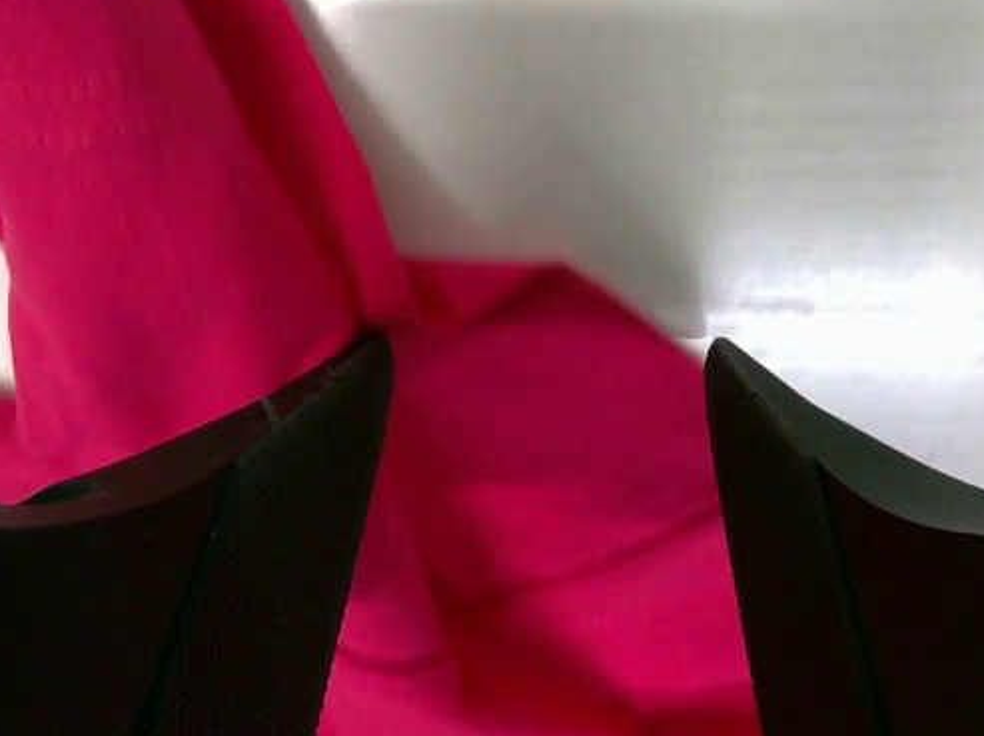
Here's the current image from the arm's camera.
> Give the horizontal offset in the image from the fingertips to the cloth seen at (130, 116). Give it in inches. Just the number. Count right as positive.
-2.5
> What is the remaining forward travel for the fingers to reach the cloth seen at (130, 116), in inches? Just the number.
0.4
